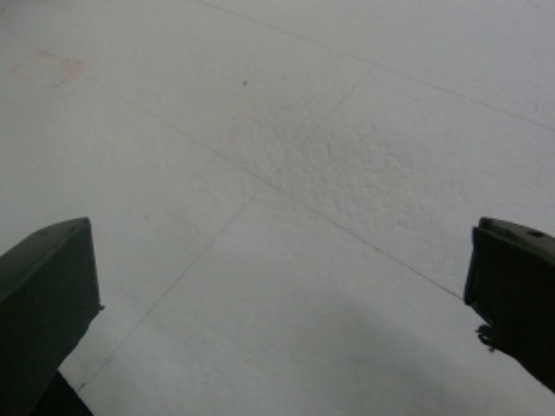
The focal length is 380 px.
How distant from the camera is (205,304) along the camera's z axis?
14.4cm

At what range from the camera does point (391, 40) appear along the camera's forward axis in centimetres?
21.5

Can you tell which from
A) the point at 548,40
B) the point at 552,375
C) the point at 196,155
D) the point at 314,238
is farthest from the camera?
the point at 548,40

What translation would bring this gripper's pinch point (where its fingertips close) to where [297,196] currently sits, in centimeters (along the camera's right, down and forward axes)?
(0.9, -1.1, 5.3)

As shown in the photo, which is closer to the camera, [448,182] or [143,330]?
[143,330]

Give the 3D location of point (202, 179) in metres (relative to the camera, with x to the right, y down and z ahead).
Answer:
(-0.035, -0.013, 0.174)

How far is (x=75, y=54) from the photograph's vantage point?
23.1cm

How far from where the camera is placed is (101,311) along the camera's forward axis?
0.14 metres

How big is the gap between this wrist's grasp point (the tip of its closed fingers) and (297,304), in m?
0.04

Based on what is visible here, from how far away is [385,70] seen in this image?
0.20 metres

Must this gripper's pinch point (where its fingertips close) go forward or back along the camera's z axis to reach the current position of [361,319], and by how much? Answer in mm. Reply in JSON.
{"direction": "forward", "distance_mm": 25}

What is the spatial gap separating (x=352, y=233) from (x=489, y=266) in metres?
0.07

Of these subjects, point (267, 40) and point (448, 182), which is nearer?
point (448, 182)

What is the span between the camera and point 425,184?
0.17 meters

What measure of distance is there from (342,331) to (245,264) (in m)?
0.04

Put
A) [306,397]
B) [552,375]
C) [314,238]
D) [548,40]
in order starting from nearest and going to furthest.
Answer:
[552,375] → [306,397] → [314,238] → [548,40]

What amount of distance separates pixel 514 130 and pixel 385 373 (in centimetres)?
12.4

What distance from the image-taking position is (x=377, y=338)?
0.14m

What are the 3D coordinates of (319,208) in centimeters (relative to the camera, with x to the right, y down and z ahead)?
(1.8, 0.0, 16.2)

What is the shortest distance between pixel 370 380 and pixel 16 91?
0.810 ft

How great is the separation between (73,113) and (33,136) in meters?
0.03

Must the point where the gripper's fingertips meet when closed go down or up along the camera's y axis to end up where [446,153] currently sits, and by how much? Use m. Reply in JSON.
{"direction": "up", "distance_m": 0.031}

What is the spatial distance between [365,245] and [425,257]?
23 mm

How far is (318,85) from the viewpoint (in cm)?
20.0

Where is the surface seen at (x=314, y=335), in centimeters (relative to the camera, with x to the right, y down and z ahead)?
(1.3, 4.6, 13.6)

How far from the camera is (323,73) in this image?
0.20 m

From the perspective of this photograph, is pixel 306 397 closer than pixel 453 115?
Yes
